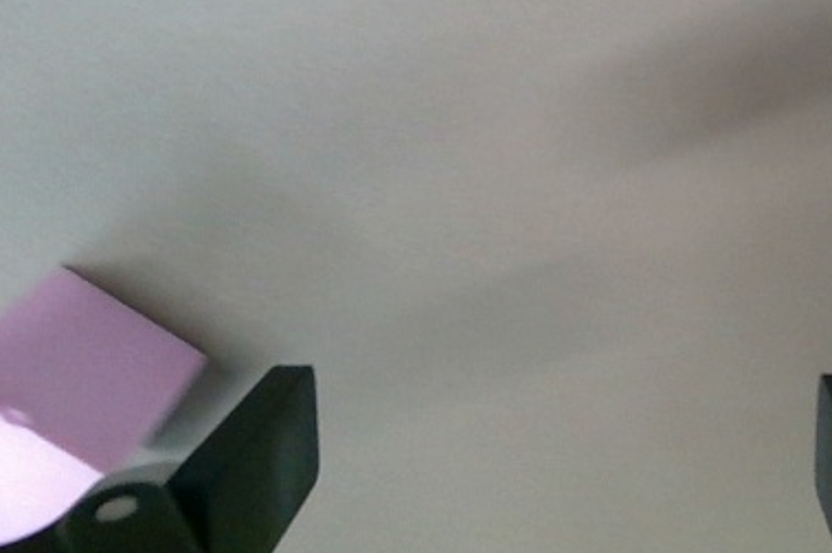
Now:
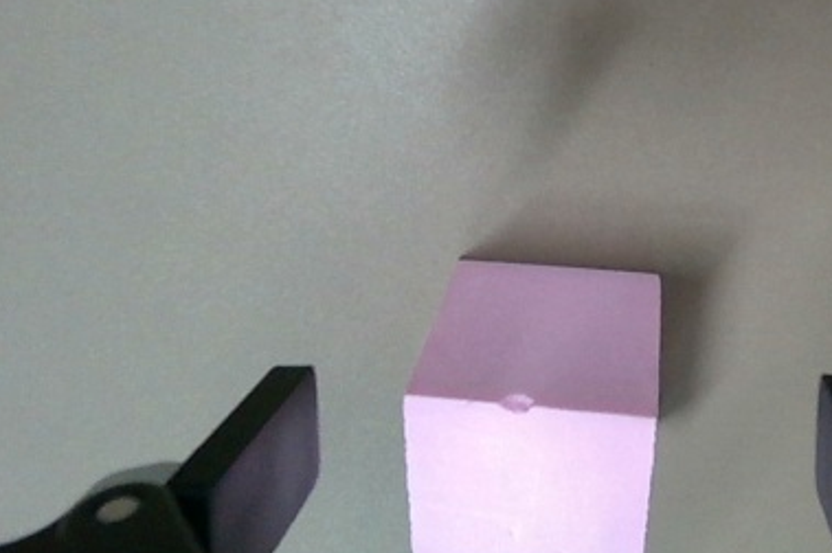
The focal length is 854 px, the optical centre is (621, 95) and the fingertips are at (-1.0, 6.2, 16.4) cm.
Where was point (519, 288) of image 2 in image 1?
[90, 315]
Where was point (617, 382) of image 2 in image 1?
[99, 434]
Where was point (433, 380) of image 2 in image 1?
out of view
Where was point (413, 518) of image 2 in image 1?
out of view
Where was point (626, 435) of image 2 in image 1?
[75, 477]
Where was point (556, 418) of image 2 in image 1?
[35, 443]
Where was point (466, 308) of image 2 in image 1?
[37, 314]
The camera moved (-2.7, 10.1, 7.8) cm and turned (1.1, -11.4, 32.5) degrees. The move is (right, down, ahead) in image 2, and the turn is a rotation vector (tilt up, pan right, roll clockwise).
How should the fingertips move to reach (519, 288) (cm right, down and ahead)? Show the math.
In image 1: (90, 315)
Lens distortion: small
With the camera's turn undone = (90, 315) rotated by (-1.1, 11.4, -32.5) degrees = (475, 503)
Disparity in y = 503 − 288 = 215 px
Pixels from centre = 503 − 95 = 408 px
Depth = (focal length × move down − pixels from centre × move ahead) ÷ disparity = (854 × 10.1 − 408 × 7.8) ÷ 215 = (8625.4 − 3182.4) ÷ 215 = 5443 ÷ 215 = 25.3 cm
Right of the camera = (x − centre x) × depth ÷ focal length = (519 − 621) × 25.3 ÷ 854 = -3.0 cm
Down from the camera = (y − centre y) × depth ÷ focal length = (288 − 95) × 25.3 ÷ 854 = 5.7 cm
From the fingertips = (right, down, depth) − fingertips = (-3.0, 5.7, 25.3) − (-1.0, 6.2, 16.4) = (-2.0, -0.5, 8.9) cm
Is that point where the fingertips would close? no
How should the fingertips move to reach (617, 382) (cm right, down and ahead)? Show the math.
In image 1: (99, 434)
Lens distortion: small
With the camera's turn undone = (99, 434) rotated by (-1.1, 11.4, -32.5) degrees = (540, 598)
Disparity in y = 598 − 382 = 216 px
Pixels from centre = 598 − 95 = 503 px
Depth = (focal length × move down − pixels from centre × move ahead) ÷ disparity = (854 × 10.1 − 503 × 7.8) ÷ 216 = (8625.4 − 3923.4) ÷ 216 = 4702 ÷ 216 = 21.8 cm
Right of the camera = (x − centre x) × depth ÷ focal length = (617 − 621) × 21.8 ÷ 854 = -0.1 cm
Down from the camera = (y − centre y) × depth ÷ focal length = (382 − 95) × 21.8 ÷ 854 = 7.3 cm
From the fingertips = (right, down, depth) − fingertips = (-0.1, 7.3, 21.8) − (-1.0, 6.2, 16.4) = (0.9, 1.1, 5.4) cm
Is that point where the fingertips would close? no
